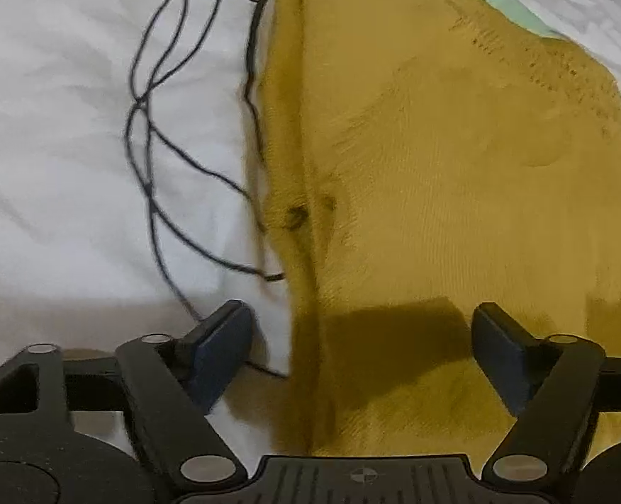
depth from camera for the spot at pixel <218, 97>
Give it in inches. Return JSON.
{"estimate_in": 6.8}
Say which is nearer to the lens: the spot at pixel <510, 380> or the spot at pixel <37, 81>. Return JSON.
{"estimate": "spot at pixel <510, 380>"}
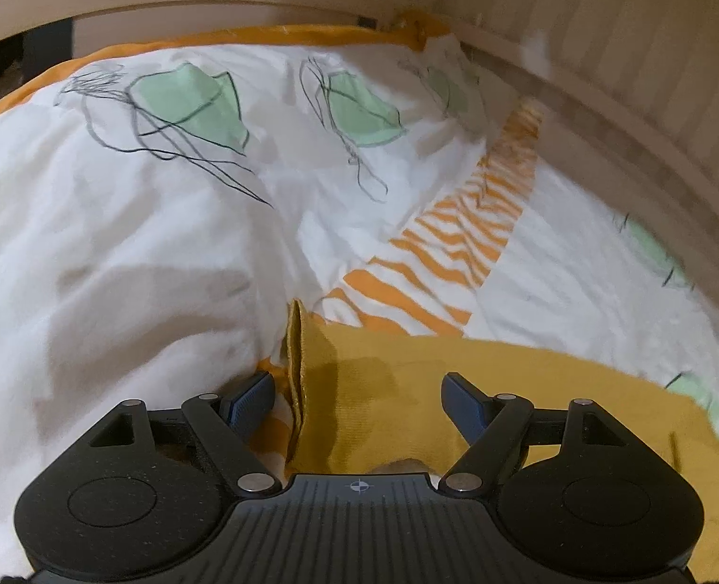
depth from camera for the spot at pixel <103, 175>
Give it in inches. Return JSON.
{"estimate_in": 4.8}
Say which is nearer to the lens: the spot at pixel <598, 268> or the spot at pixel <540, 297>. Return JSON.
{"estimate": "spot at pixel <540, 297>"}
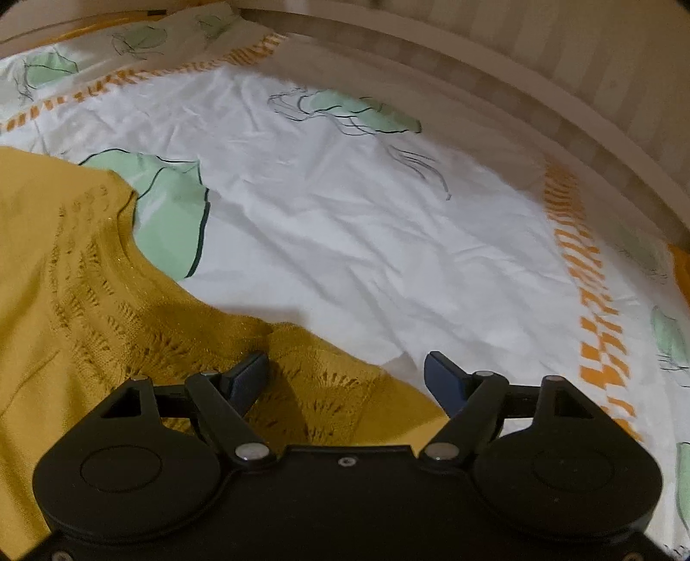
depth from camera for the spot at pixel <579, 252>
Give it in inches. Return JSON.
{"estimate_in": 13.8}
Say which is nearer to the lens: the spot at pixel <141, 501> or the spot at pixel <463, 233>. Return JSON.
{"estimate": "spot at pixel <141, 501>"}
